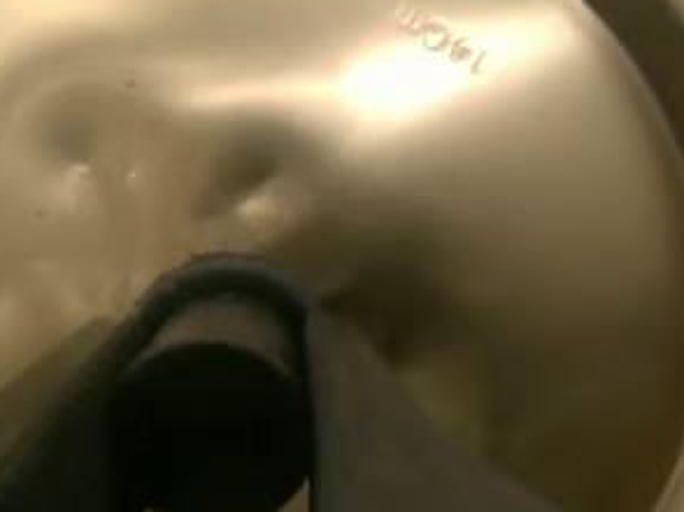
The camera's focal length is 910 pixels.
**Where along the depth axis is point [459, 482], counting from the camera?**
The depth is 7.9 cm.

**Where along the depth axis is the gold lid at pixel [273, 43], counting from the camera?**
The depth is 12.8 cm.

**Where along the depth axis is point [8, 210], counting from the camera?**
The depth is 13.5 cm.

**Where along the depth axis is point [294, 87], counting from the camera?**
The depth is 12.9 cm.

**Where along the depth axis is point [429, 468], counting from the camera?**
The depth is 8.1 cm.

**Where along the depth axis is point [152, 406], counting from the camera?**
The depth is 10.9 cm.

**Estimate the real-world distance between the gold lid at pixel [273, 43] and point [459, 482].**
Straight line: 7.3 cm.

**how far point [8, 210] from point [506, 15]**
It comes to 7.9 cm.

